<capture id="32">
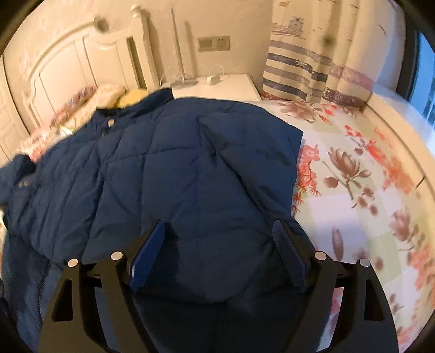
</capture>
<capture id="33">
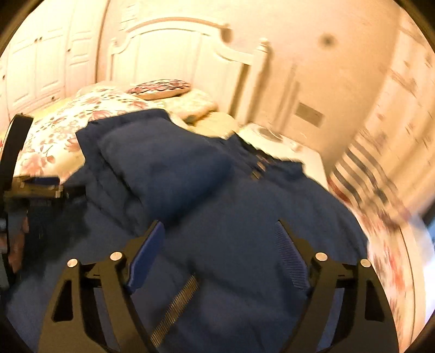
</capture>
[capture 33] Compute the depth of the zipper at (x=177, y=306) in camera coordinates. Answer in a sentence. The camera is separated from the zipper at (x=177, y=306) by 0.123 m.
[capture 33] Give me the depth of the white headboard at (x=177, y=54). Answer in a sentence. The depth of the white headboard at (x=177, y=54) is 0.931 m.
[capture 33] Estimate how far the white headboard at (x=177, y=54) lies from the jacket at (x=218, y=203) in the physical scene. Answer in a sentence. The straight-line distance between the jacket at (x=218, y=203) and the white headboard at (x=177, y=54) is 1.221 m.
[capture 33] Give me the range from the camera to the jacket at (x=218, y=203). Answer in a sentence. Seen from the camera, the jacket at (x=218, y=203) lies at a depth of 0.197 m.
